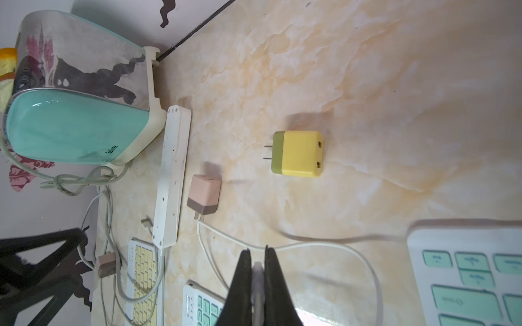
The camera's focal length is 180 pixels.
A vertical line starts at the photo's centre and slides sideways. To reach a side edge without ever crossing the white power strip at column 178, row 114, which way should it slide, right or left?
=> Right
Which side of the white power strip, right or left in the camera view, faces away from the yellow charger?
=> Left
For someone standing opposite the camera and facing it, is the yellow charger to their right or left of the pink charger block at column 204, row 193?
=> Left
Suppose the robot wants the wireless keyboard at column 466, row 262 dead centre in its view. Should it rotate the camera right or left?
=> Right
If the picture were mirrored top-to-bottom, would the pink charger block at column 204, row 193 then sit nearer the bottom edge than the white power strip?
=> No
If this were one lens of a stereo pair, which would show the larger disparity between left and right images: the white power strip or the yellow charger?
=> The yellow charger
